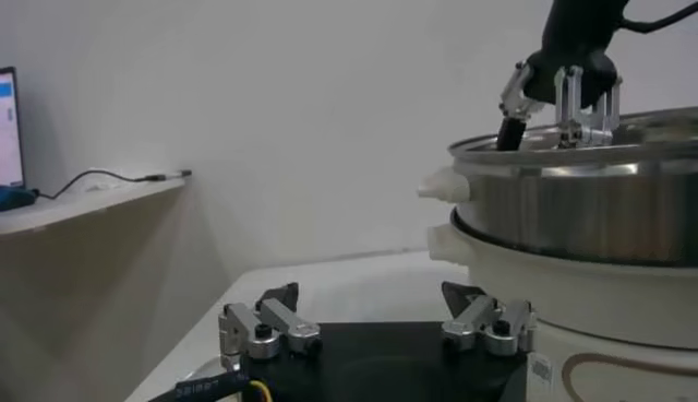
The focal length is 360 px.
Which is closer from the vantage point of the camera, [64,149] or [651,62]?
[651,62]

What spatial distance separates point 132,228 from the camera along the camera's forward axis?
790mm

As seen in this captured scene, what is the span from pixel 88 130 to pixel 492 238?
83.5cm

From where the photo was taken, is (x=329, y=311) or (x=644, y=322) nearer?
(x=644, y=322)

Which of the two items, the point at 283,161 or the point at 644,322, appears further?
the point at 283,161

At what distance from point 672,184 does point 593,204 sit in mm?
39

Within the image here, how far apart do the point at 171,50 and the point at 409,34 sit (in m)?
0.461

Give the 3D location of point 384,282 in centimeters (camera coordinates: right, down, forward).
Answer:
(5.9, 12.6, 60.6)

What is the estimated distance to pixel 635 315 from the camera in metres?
0.227

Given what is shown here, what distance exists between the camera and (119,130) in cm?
74.8

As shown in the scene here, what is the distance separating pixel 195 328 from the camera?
1.796ft

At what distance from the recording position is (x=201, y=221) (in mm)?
769

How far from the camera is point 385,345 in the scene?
0.528 ft

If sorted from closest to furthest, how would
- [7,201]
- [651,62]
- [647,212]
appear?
[647,212], [7,201], [651,62]

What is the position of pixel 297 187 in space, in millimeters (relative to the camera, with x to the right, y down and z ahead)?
(-105, -40, 729)

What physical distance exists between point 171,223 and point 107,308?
283 mm

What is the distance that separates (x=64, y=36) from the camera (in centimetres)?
72.0

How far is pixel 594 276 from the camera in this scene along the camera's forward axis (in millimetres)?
234

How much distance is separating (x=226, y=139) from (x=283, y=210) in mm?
182

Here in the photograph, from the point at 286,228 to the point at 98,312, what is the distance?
517 mm

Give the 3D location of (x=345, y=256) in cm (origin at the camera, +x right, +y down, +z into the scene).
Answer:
(-0.8, 10.1, 74.3)

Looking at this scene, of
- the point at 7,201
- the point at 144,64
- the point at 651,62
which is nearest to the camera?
the point at 7,201

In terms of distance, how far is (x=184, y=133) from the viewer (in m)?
0.733
